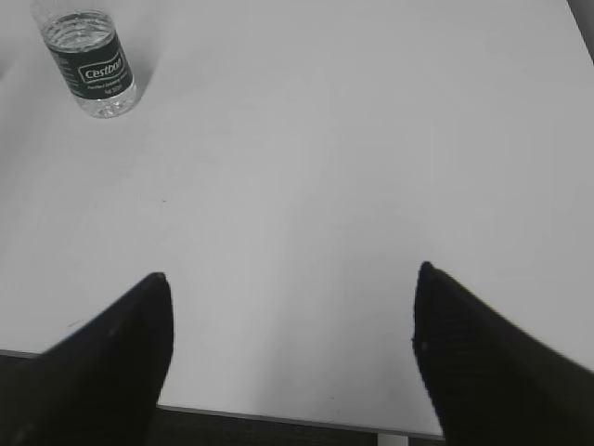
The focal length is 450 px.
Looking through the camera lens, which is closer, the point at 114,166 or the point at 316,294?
the point at 316,294

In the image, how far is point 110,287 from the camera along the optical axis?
14.12 inches

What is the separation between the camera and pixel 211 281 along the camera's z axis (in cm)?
36.2

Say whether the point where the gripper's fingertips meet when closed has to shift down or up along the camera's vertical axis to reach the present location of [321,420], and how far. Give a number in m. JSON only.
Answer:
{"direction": "down", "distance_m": 0.116}

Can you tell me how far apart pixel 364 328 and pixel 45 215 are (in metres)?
0.287

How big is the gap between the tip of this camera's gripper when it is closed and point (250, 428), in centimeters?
22.5

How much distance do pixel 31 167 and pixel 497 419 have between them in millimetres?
456

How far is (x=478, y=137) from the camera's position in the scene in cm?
44.8

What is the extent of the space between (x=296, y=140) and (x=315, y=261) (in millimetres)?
134

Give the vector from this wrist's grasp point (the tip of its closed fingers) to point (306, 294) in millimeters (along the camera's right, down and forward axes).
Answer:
(7, 43, 233)

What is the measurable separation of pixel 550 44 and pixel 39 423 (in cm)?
61.1

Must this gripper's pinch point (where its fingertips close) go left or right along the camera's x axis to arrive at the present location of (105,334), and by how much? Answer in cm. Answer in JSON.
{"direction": "left", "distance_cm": 3.6}

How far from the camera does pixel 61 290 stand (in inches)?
14.08

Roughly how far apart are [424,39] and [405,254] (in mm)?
293

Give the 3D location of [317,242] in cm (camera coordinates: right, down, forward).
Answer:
(1.6, 3.1, 38.1)

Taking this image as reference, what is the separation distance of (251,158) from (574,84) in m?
0.355

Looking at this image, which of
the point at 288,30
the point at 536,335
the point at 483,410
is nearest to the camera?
the point at 483,410

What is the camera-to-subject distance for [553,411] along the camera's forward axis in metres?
0.063

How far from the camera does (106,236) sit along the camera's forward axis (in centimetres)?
38.5

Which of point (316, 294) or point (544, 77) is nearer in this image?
point (316, 294)

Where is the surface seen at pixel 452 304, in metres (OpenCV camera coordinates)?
(0.033, 0.021, 0.099)

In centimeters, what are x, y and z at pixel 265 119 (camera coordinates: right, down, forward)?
(-3.4, -8.8, 46.4)

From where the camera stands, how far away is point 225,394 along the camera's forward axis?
313 mm

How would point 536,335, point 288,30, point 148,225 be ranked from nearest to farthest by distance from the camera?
point 536,335, point 148,225, point 288,30

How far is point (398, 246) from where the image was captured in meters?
0.378

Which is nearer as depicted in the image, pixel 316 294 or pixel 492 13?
pixel 316 294

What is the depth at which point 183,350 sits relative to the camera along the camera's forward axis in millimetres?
330
